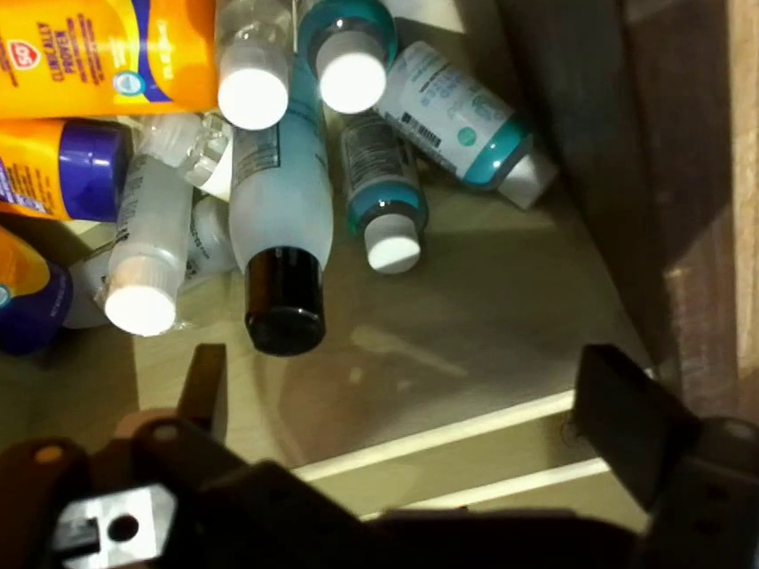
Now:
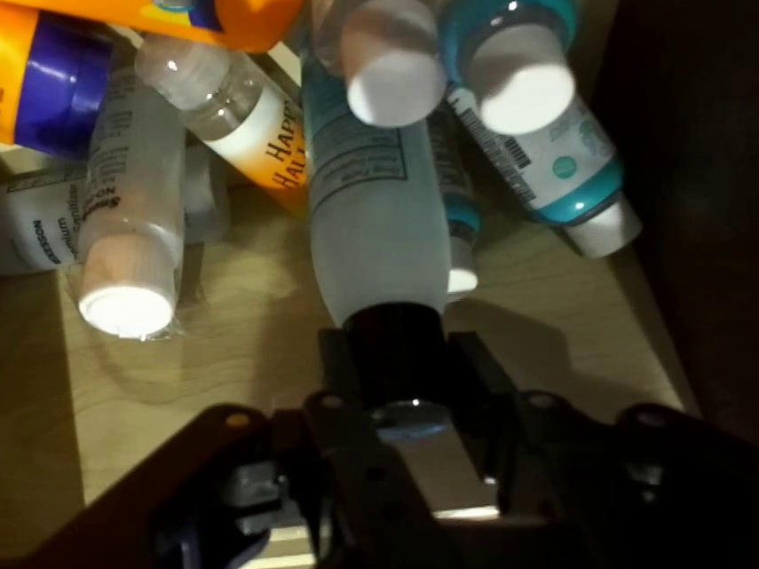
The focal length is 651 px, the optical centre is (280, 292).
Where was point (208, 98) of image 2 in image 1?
[187, 152]
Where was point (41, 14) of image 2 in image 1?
[64, 121]
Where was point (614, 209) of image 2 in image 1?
[525, 161]
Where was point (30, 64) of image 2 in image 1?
[61, 156]
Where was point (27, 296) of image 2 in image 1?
[109, 340]
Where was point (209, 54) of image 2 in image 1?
[181, 120]
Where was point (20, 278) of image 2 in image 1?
[103, 327]
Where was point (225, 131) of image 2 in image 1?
[208, 175]
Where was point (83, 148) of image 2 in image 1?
[115, 210]
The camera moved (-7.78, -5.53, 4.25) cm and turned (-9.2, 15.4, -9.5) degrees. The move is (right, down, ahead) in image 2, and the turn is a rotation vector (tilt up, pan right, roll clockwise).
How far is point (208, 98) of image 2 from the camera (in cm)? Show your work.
In image 1: (187, 152)
Lens distortion: small
Without the rotation = (187, 152) rotated by (9.2, -15.4, 9.5) degrees = (25, -9)
Disparity in x = 25 − 208 = -183 px
Pixels from centre = 25 − 280 = -255 px
Depth = (focal length × move right − pixels from centre × move ahead) / disparity = (651 × (-7.78) − (-255) × 4.25) / (-183) = (-5064.78 − (-1083.75)) / (-183) = -3981.03 / (-183) = 21.8 cm
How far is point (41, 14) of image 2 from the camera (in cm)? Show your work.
In image 1: (64, 121)
Lens distortion: small
Without the rotation = (64, 121) rotated by (9.2, -15.4, 9.5) degrees = (-128, -89)
Disparity in x = -128 − 41 = -169 px
Pixels from centre = -128 − 280 = -408 px
Depth = (focal length × move right − pixels from centre × move ahead) / disparity = (651 × (-7.78) − (-408) × 4.25) / (-169) = (-5064.78 − (-1734)) / (-169) = -3330.78 / (-169) = 19.7 cm
